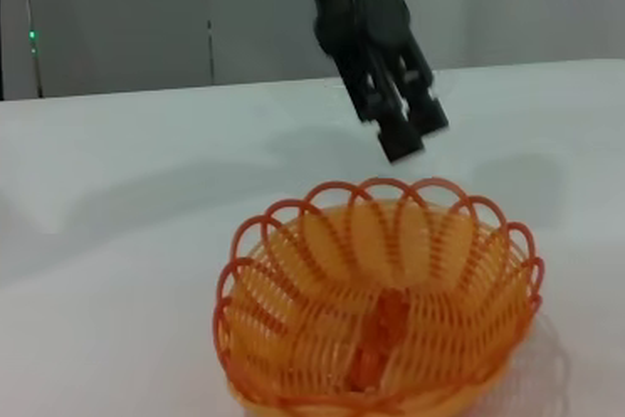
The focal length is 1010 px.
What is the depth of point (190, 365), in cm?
48.8
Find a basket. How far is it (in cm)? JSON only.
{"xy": [378, 306], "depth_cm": 51.1}
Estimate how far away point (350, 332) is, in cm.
49.6
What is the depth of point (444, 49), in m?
1.53
